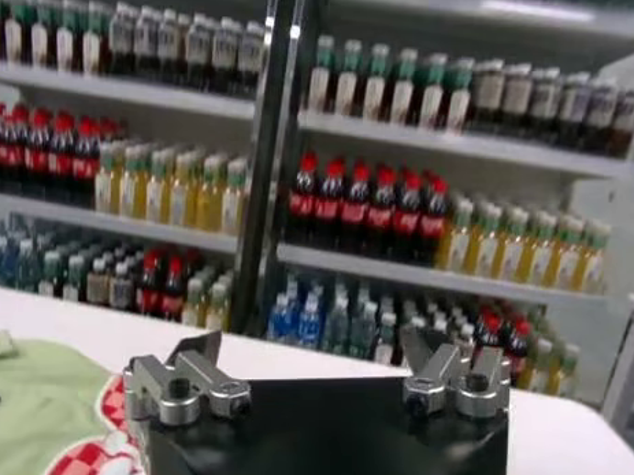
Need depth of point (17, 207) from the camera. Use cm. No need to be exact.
The camera is 124 cm from point (17, 207).
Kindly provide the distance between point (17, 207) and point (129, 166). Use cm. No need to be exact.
It comes to 34 cm.
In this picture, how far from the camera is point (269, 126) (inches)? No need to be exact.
Roughly 43 in from the viewpoint.
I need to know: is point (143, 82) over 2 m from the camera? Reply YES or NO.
NO
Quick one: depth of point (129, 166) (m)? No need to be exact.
The depth is 1.24 m.
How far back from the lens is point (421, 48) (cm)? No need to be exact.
Close to 141 cm.
